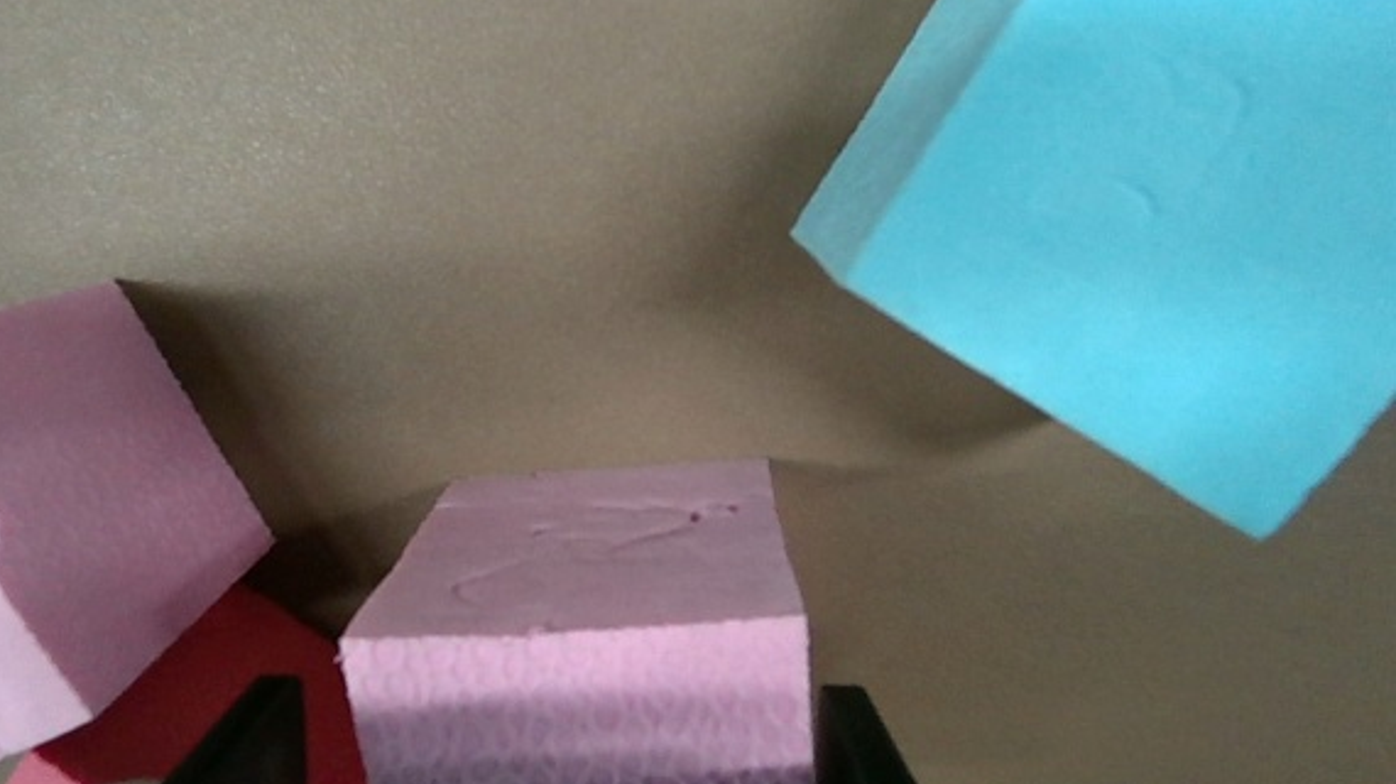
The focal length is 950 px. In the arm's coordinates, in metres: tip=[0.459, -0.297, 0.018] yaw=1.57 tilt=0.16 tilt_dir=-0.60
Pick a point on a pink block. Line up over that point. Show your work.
Pink block: pixel (591, 714)
Going straight down, the gripper lands at: (560, 739)
Error right in the picture ~ 0.011 m
Error up in the picture ~ 0.029 m
Picture right, in the arm's axes = (cos(yaw), sin(yaw)) = (cos(1.57), sin(1.57)) = (0.001, 1.000)
Picture up, in the arm's axes = (-sin(yaw), cos(yaw)) = (-1.000, 0.001)
Move = error right * picture right + error up * picture up = 0.011 * (0.001, 1.000) + 0.029 * (-1.000, 0.001) = (-0.029, 0.011) m
Target = tip + move = (0.459, -0.297) + (-0.029, 0.011) = (0.430, -0.286) m
Distance to move = sqrt((-0.029)**2 + 0.011**2) = 0.031 m
Lined up to begin with (within 0.02 m)? 0.031 >= 0.02, so no
